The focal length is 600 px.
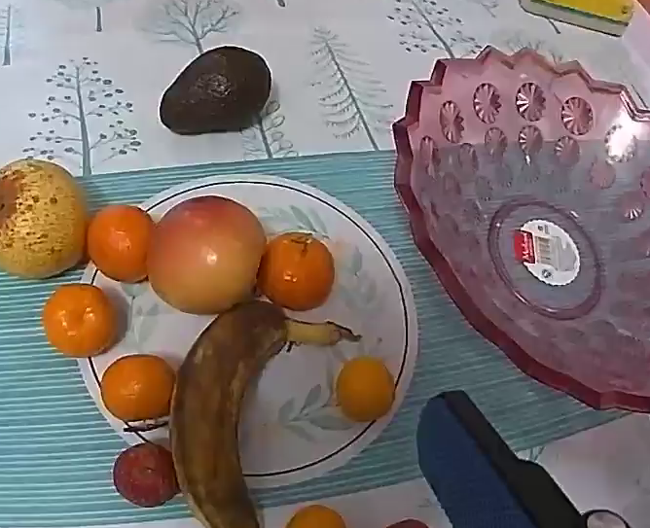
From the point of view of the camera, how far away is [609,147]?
438mm

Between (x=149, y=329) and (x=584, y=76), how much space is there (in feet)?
1.23

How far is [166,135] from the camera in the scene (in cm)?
41.0

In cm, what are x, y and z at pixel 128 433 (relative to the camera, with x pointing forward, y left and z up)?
(29.9, 10.1, -9.2)

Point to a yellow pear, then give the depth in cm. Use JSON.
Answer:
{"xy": [32, 216], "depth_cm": 29.5}

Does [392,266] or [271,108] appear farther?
[271,108]

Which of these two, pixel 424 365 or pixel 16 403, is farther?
pixel 424 365

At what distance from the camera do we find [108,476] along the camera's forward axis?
284 mm

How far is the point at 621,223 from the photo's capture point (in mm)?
427

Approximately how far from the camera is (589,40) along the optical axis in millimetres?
585

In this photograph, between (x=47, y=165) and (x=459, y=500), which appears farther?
(x=47, y=165)

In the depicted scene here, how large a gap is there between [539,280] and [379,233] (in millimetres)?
119

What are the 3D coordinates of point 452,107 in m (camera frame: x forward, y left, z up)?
(0.404, -0.093, 0.106)

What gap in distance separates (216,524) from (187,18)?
0.41m

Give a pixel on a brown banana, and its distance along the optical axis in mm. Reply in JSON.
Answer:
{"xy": [214, 413], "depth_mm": 276}

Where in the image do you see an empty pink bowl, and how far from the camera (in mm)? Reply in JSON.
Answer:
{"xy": [567, 229], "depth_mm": 428}

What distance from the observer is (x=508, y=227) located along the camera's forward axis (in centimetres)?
42.0

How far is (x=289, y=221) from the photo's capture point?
0.39 meters

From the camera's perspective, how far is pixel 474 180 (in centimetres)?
41.7

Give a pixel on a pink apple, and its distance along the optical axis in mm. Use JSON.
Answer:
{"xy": [206, 253], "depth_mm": 303}

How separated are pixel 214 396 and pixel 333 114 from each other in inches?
9.96

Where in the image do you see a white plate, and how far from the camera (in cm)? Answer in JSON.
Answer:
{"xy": [388, 305], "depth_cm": 37.2}

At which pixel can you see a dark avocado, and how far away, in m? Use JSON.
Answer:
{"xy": [214, 89], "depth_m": 0.385}
